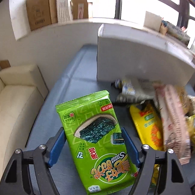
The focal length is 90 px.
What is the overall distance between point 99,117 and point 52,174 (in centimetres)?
12.6

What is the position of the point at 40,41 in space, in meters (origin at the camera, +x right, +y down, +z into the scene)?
(-0.345, -0.362, 0.417)

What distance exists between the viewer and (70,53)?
0.486m

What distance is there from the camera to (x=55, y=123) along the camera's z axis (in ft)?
0.518

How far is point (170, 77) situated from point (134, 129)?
6.90 inches

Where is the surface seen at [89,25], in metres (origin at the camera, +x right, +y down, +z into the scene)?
(-0.035, -0.354, 0.351)

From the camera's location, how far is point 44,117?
0.163 meters

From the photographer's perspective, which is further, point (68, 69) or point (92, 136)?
point (68, 69)

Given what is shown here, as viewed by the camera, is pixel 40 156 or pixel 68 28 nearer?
pixel 40 156

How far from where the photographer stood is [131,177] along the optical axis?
7.4 centimetres

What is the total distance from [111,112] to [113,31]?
1.081ft

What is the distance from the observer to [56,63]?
55.1 cm

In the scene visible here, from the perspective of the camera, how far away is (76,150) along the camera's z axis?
91 millimetres

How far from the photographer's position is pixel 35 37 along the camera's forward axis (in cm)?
39.3

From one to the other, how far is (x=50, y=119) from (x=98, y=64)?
155mm

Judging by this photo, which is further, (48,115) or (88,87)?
(88,87)

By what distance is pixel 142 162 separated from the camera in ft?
0.178
